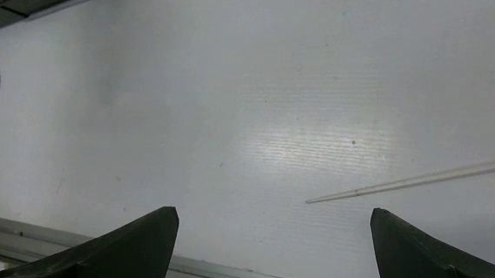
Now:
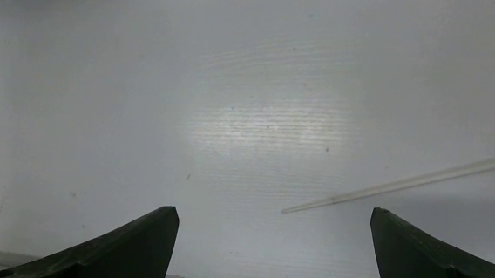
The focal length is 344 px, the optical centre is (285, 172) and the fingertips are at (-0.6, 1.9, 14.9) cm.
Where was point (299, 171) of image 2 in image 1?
[325, 162]
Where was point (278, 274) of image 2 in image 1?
[300, 266]
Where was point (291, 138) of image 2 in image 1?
[319, 129]
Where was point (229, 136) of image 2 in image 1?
[261, 128]
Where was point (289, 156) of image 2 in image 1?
[317, 146]
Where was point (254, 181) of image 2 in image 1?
[281, 171]
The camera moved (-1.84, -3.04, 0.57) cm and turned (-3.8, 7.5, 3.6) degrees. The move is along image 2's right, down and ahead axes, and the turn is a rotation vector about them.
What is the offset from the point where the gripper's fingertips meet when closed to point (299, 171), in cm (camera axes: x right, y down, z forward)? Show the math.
Same point in image 1: (325, 162)
Lens distortion: small
Corrected for the turn = (325, 162) rotated by (3.8, -7.5, -3.6) degrees = (278, 138)
Parallax in y = 138 - 171 = -33 px
Pixels from centre = 138 - 172 = -34 px
Depth = (focal length * move down - pixels from centre * move ahead) / parallax = (344 * (-3.04) - (-34) * 0.57) / (-33) = (-1045.76 - (-19.38)) / (-33) = -1026.38 / (-33) = 31.1 cm
Right of the camera = (x - centre x) * depth / focal length = (299 - 285) * 31.1 / 344 = 1.3 cm
Down from the camera = (y - centre y) * depth / focal length = (171 - 172) * 31.1 / 344 = -0.1 cm
From the fingertips = (right, down, depth) - fingertips = (1.3, -0.1, 31.1) - (-0.6, 1.9, 14.9) = (1.9, -2.0, 16.2) cm
Is that point where the fingertips would close? no
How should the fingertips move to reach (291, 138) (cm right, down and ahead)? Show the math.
Same point in image 1: (319, 129)
Lens distortion: small
Corrected for the turn = (319, 129) rotated by (3.8, -7.5, -3.6) degrees = (270, 105)
Parallax in y = 105 - 138 = -33 px
Pixels from centre = 105 - 172 = -67 px
Depth = (focal length * move down - pixels from centre * move ahead) / parallax = (344 * (-3.04) - (-67) * 0.57) / (-33) = (-1045.76 - (-38.19)) / (-33) = -1007.57 / (-33) = 30.5 cm
Right of the camera = (x - centre x) * depth / focal length = (291 - 285) * 30.5 / 344 = 0.5 cm
Down from the camera = (y - centre y) * depth / focal length = (138 - 172) * 30.5 / 344 = -3.0 cm
From the fingertips = (right, down, depth) - fingertips = (0.5, -3.0, 30.5) - (-0.6, 1.9, 14.9) = (1.1, -4.9, 15.6) cm
Is that point where the fingertips would close? no
